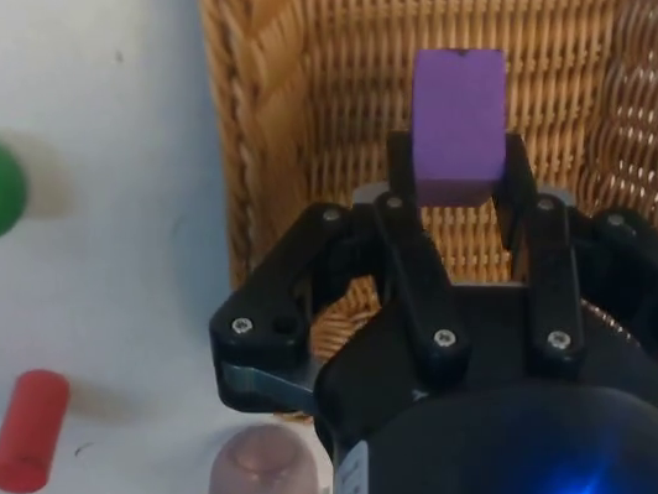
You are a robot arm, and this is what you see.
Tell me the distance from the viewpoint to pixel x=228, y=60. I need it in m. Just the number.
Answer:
0.261
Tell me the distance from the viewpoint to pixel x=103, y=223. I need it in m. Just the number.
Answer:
0.363
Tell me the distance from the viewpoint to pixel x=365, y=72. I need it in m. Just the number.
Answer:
0.319
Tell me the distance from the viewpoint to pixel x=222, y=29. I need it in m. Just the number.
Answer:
0.256
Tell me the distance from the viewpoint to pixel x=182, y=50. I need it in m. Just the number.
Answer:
0.318
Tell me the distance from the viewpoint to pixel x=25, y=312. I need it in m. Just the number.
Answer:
0.391
